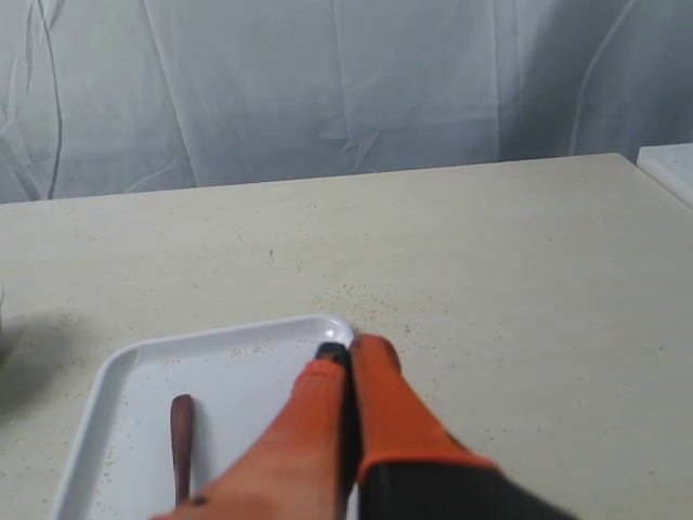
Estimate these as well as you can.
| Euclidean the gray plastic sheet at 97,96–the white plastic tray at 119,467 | 0.579 m |
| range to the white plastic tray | 0.346 m |
